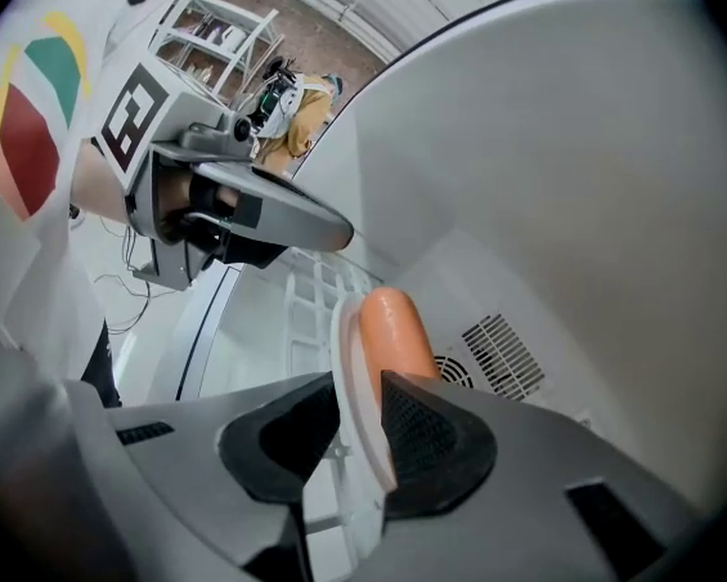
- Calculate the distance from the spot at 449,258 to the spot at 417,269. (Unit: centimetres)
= 5.0
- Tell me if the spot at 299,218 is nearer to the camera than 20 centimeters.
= yep
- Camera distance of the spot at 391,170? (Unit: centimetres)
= 19.0
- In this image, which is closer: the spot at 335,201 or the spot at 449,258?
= spot at 335,201
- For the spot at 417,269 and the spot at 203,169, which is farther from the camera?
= spot at 417,269
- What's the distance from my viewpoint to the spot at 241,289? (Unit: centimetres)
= 25.9
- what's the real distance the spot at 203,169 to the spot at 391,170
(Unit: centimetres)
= 17.7
